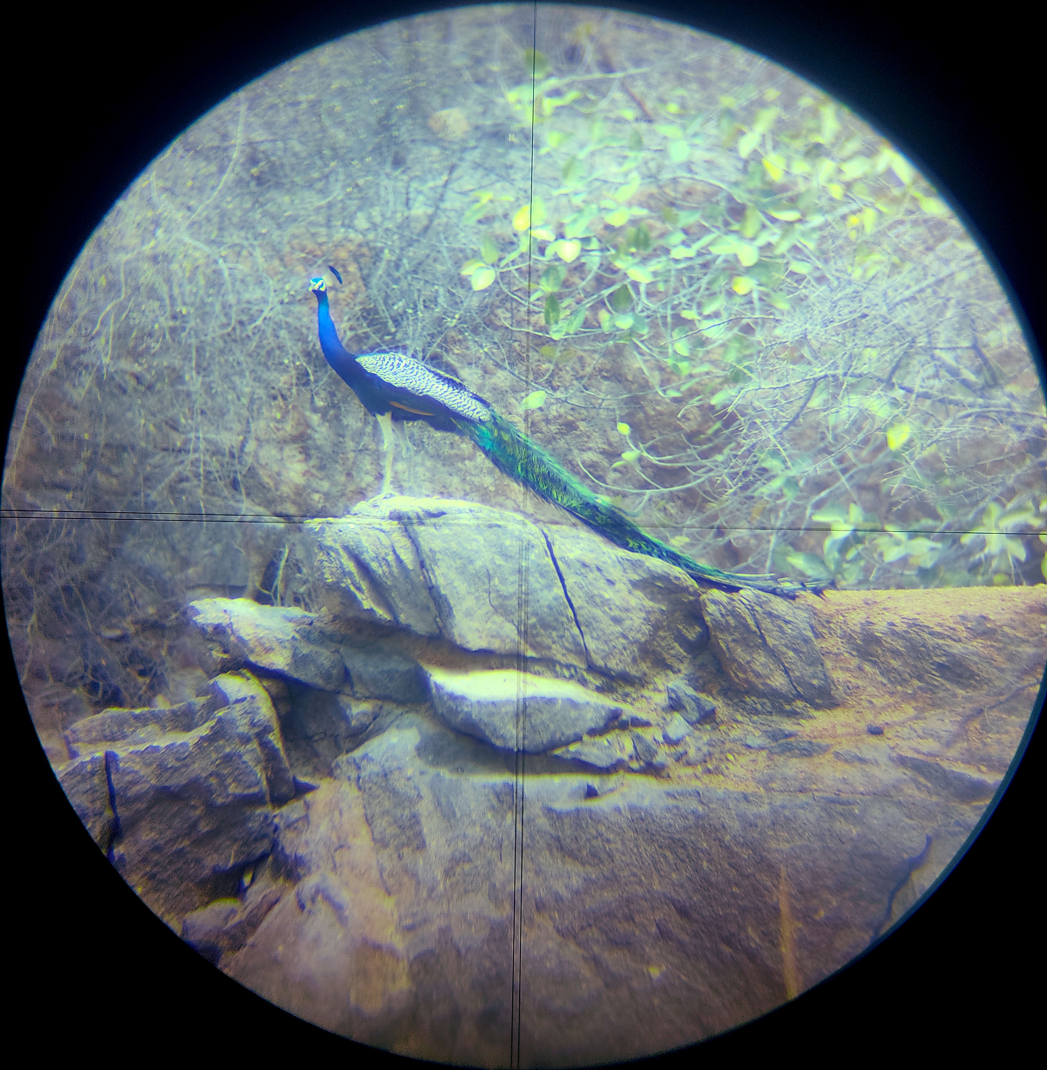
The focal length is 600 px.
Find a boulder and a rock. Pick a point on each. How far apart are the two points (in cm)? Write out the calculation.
Boulder: pixel (182, 789), depth ≈ 198.2 cm
Rock: pixel (488, 589), depth ≈ 214.6 cm
Difference across the image ≈ 119.7 cm
Depth difference = 214.6 - 198.2 = 16.4 cm
Total distance = √(difference across the image² + depth difference²) = √(119.7² + 16.4²) = 120.8 cm
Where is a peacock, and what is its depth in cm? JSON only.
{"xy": [502, 445], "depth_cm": 213.4}
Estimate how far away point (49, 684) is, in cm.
196.5
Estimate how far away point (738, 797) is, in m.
1.90
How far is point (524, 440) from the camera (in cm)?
209.5
